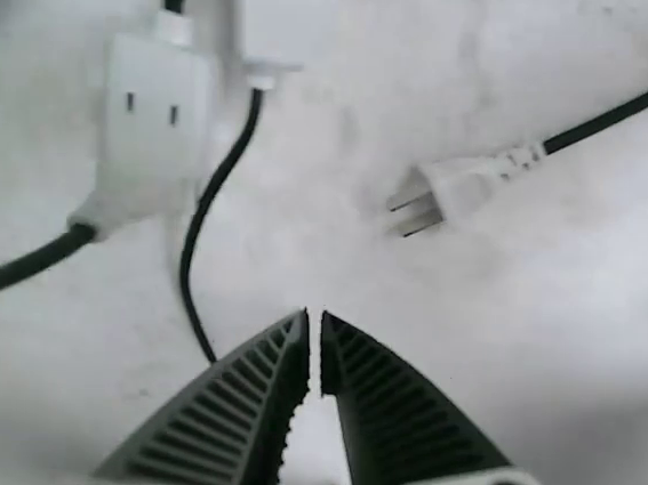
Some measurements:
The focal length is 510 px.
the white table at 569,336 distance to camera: 20.5 centimeters
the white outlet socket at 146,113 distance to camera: 14.3 centimeters
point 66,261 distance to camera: 19.6 centimeters
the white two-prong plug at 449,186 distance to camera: 17.3 centimeters
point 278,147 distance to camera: 16.8 centimeters
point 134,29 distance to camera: 15.1 centimeters
